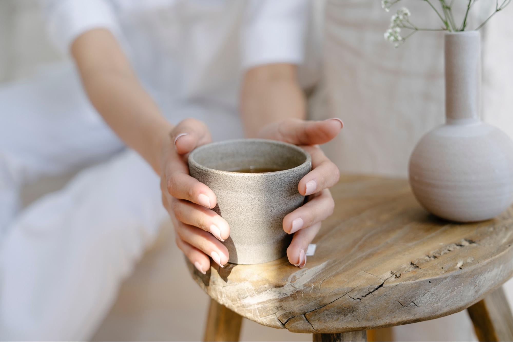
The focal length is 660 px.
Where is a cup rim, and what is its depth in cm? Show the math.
Pixel: (249, 174)
Edges: (188, 157), (311, 157)
Apparent span = 311 - 188 = 123 px
True span: about 8.9 cm
Distance = focal length * true span / apparent span = 660 * 8.9 / 123 = 47.8 cm
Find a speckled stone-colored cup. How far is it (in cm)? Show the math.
Pixel: (252, 192)
Edges: (241, 139), (268, 261)
Apparent span = sqrt((268 - 241)^2 + (261 - 139)^2) = 125 px
True span: about 8.8 cm
Distance = focal length * true span / apparent span = 660 * 8.8 / 125 = 46.5 cm
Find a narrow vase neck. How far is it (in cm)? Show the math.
Pixel: (463, 77)
Edges: (462, 122), (463, 31)
Apparent span = sqrt((463 - 462)^2 + (122 - 31)^2) = 91 px
True span: about 7.0 cm
Distance = focal length * true span / apparent span = 660 * 7.0 / 91 = 50.8 cm
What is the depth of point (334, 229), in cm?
53.0
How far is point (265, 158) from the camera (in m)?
0.507
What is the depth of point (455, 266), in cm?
45.4
